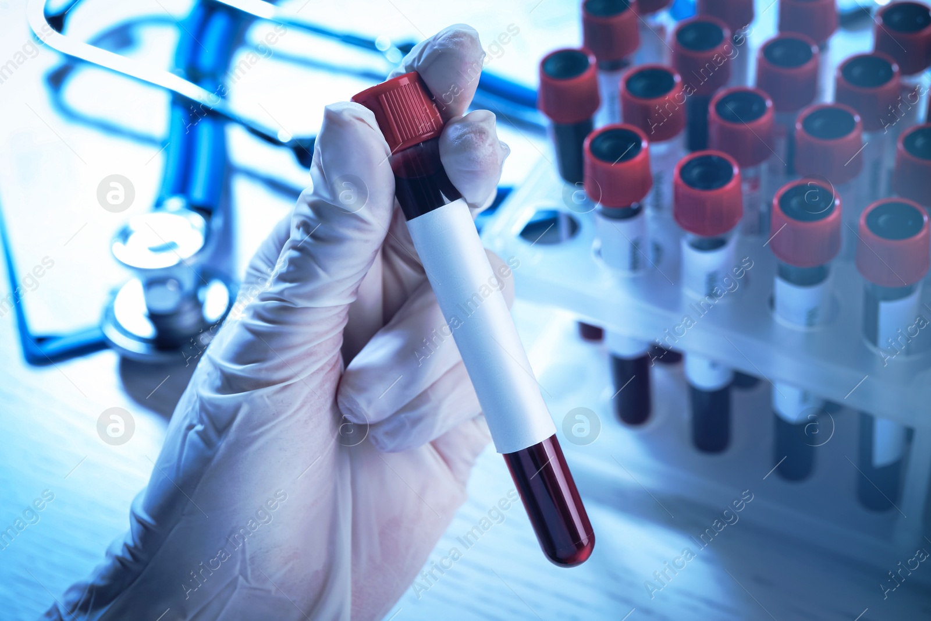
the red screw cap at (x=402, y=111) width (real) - 1.7 centimetres
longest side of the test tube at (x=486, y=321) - 10.8 centimetres
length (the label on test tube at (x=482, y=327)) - 5.3 centimetres
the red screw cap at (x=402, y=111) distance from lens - 25.7 centimetres
